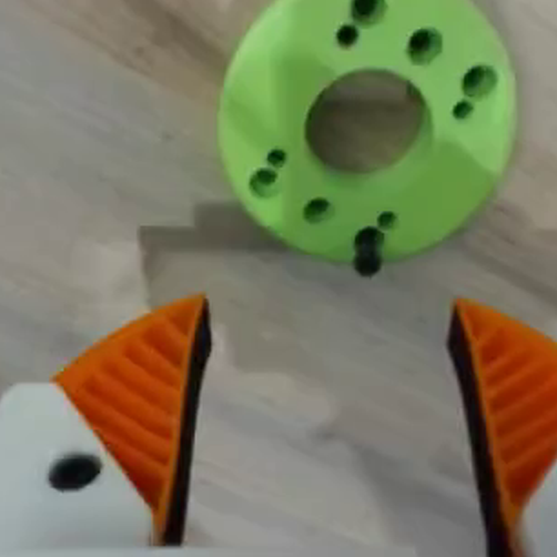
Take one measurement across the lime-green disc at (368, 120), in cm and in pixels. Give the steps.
Real span ≈ 8.6 cm
Endpoints: (219, 120), (514, 120)
Span in pixels = 514 - 219 = 295 px
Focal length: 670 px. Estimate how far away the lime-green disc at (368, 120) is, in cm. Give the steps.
Depth = focal length * real span / span in pixels = 670 * 8.6 / 295 = 19.5 cm
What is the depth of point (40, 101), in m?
0.207
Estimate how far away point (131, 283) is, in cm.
24.1
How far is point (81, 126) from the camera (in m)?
0.212
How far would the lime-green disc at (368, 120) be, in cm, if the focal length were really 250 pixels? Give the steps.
Depth = focal length * real span / span in pixels = 250 * 8.6 / 295 = 7.3 cm
